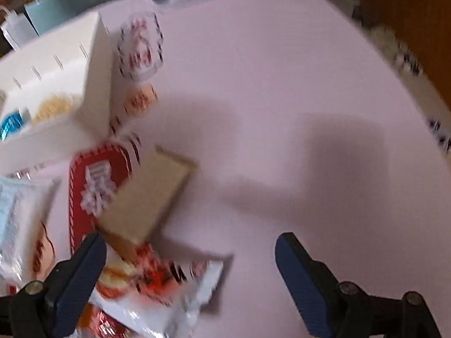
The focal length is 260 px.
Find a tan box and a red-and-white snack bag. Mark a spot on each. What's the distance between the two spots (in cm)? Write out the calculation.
Tan box: at (142, 201), depth ≈ 25.5 cm
Red-and-white snack bag: at (158, 298), depth ≈ 19.0 cm
Gap in the image plane ≈ 7.6 cm
Depth gap = 25.5 - 19.0 = 6.5 cm
Straight-line distance = √(gap in the image plane² + depth gap²) = √(7.6² + 6.5²) = 10.0 cm
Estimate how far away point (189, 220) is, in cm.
26.5
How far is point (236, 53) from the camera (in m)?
0.361
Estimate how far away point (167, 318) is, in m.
0.181
